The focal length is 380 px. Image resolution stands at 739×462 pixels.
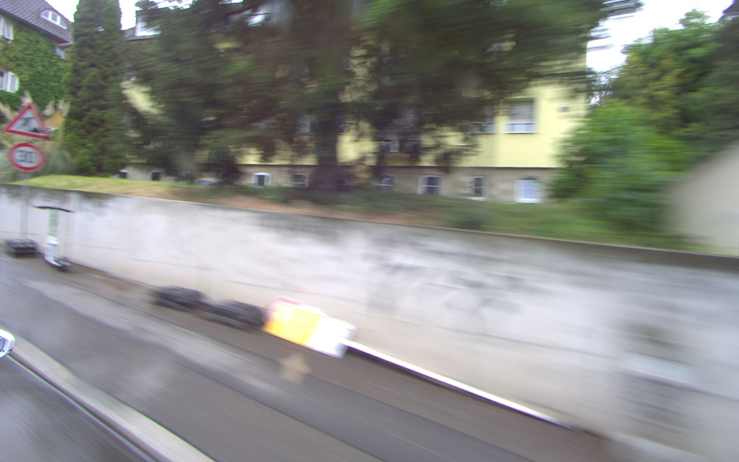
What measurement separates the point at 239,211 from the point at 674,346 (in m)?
5.13

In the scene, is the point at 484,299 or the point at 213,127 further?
the point at 213,127

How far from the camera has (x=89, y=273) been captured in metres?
7.41

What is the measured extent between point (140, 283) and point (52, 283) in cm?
122

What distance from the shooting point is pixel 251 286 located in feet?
17.7

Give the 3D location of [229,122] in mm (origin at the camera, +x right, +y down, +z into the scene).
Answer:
(-2364, -1916, 6359)

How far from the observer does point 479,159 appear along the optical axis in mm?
5705

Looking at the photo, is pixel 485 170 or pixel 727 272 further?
pixel 485 170

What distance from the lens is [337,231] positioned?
4.68 m

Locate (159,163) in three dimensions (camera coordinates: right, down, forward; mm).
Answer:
(-4015, -1427, 7187)

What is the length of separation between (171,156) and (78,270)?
3.24 metres

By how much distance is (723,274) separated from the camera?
2792 mm

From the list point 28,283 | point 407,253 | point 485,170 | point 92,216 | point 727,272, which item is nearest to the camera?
point 727,272

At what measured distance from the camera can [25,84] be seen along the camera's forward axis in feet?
86.6

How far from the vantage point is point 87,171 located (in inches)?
654

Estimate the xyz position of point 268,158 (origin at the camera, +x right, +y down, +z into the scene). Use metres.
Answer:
(-1.76, -1.36, 6.49)

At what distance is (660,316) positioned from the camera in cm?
299

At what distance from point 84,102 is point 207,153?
566 inches

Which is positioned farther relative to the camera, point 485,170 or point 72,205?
point 72,205

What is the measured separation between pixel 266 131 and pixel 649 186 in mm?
6516

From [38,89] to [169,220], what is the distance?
30460 mm

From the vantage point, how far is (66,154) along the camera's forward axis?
16169 mm

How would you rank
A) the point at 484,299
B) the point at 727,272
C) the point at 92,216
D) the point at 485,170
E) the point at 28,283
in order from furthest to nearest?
the point at 92,216 > the point at 28,283 > the point at 485,170 > the point at 484,299 > the point at 727,272
